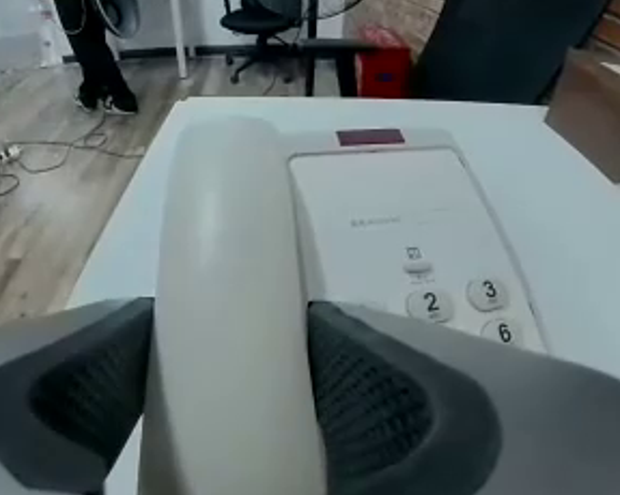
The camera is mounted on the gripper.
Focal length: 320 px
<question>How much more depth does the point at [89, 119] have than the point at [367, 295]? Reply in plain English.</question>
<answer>About 57.8 inches further away.</answer>
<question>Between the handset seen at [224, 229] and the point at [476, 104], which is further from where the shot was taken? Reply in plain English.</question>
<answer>The point at [476, 104].</answer>
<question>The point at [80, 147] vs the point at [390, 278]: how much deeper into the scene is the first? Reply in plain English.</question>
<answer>By about 50.5 inches.</answer>
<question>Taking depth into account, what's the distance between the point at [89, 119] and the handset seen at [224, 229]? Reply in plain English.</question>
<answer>Somewhere around 84.4 inches.</answer>
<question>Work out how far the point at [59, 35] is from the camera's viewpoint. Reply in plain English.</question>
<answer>I'd estimate 80.6 inches.</answer>
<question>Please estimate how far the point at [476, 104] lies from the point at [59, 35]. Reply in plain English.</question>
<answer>I'd say 138.6 inches.</answer>
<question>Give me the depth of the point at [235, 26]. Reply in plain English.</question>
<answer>Depth: 70.4 inches.</answer>
